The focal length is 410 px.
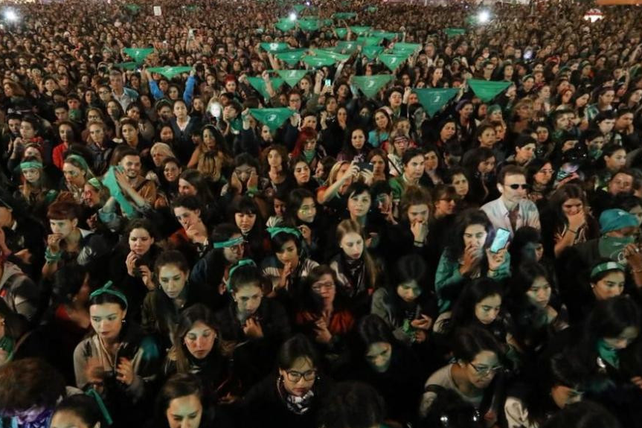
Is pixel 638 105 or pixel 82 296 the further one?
pixel 638 105

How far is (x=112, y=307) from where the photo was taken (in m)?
2.62

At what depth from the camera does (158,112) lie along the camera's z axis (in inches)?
290

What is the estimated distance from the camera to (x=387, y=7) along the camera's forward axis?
2647 centimetres

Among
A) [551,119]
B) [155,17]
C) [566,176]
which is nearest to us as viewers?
[566,176]

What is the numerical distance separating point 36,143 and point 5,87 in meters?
3.77

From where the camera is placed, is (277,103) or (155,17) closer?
(277,103)

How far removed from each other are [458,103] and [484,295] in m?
5.88

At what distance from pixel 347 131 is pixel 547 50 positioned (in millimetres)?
9020

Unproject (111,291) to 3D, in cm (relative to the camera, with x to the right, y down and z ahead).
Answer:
(-139, 51, 268)

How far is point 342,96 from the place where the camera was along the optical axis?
8741 millimetres

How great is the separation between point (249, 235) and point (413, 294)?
1.61 meters

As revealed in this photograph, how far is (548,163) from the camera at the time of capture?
4943 millimetres

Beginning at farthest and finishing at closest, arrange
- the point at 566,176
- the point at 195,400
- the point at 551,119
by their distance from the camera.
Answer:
the point at 551,119 → the point at 566,176 → the point at 195,400

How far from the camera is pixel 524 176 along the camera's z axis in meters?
4.28

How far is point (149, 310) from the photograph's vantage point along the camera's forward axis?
10.6ft

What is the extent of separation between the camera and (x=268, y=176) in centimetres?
544

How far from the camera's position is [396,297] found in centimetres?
344

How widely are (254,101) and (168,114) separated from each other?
1544 millimetres

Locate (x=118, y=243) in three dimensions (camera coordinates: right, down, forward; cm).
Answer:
(-188, 27, 376)

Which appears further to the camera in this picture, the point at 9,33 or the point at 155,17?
the point at 155,17

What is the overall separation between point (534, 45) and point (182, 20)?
57.7 feet

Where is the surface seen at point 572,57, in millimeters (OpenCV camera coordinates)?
(7142, -4469, 12111)
